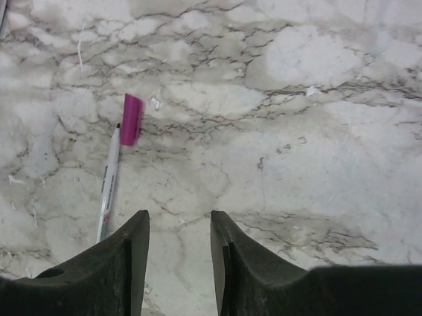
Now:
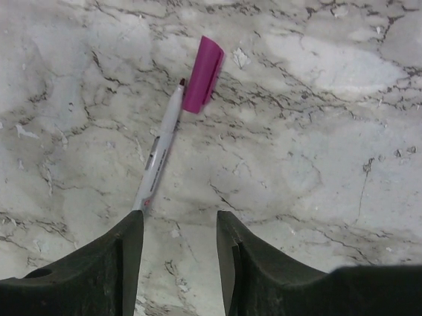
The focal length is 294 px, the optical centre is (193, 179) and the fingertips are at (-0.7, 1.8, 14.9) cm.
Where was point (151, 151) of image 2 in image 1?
[103, 178]
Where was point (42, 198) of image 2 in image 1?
[30, 230]
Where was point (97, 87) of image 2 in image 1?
[63, 139]
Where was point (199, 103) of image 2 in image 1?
[131, 138]
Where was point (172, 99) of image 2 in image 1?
[112, 138]
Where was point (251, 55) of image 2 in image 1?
[162, 100]
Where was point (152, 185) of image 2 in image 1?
[107, 204]
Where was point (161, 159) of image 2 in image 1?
[111, 183]
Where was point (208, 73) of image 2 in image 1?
[133, 117]
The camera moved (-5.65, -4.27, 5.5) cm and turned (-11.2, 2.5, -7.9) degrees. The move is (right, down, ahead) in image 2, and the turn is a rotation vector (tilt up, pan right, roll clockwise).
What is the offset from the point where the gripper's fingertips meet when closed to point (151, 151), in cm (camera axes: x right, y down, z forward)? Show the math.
Same point in image 1: (103, 178)
Lens distortion: small
Corrected for the turn = (103, 178) rotated by (11.2, -2.5, 7.9) degrees = (91, 106)
Parallax in x = 91 − 151 = -60 px
Pixels from centre = 91 − 193 = -102 px
Depth = (focal length × move right − pixels from centre × move ahead) ÷ parallax = (294 × (-5.65) − (-102) × 5.5) ÷ (-60) = (-1661.1 − (-561)) ÷ (-60) = -1100.1 ÷ (-60) = 18.3 cm
Right of the camera = (x − centre x) × depth ÷ focal length = (151 − 193) × 18.3 ÷ 294 = -2.6 cm
Down from the camera = (y − centre y) × depth ÷ focal length = (151 − 179) × 18.3 ÷ 294 = -1.7 cm
From the fingertips = (right, down, depth) − fingertips = (-2.6, -1.7, 18.3) − (-0.7, 1.8, 14.9) = (-1.9, -3.5, 3.4) cm
Between the fingers? no
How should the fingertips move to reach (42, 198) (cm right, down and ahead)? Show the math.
Same point in image 1: (30, 230)
Lens distortion: small
Corrected for the turn = (30, 230) rotated by (11.2, -2.5, 7.9) degrees = (12, 149)
Parallax in y = 149 − 198 = -49 px
Pixels from centre = 149 − 179 = -30 px
Depth = (focal length × move down − pixels from centre × move ahead) ÷ parallax = (294 × (-4.27) − (-30) × 5.5) ÷ (-49) = (-1255.38 − (-165)) ÷ (-49) = -1090.38 ÷ (-49) = 22.3 cm
Right of the camera = (x − centre x) × depth ÷ focal length = (42 − 193) × 22.3 ÷ 294 = -11.5 cm
Down from the camera = (y − centre y) × depth ÷ focal length = (198 − 179) × 22.3 ÷ 294 = 1.4 cm
From the fingertips = (right, down, depth) − fingertips = (-11.5, 1.4, 22.3) − (-0.7, 1.8, 14.9) = (-10.8, -0.4, 7.4) cm
Between the fingers? no
